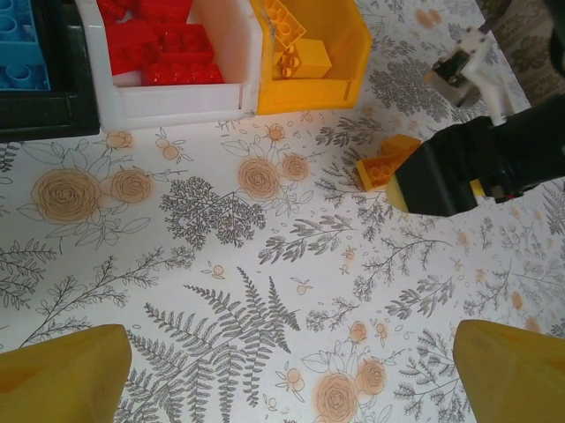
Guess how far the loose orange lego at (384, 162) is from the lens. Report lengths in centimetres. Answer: 36.4 centimetres
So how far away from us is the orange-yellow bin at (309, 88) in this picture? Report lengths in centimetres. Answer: 31.6 centimetres
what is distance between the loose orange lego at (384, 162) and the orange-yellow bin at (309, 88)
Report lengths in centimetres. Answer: 11.4 centimetres
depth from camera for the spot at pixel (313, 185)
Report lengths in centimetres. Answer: 33.4 centimetres
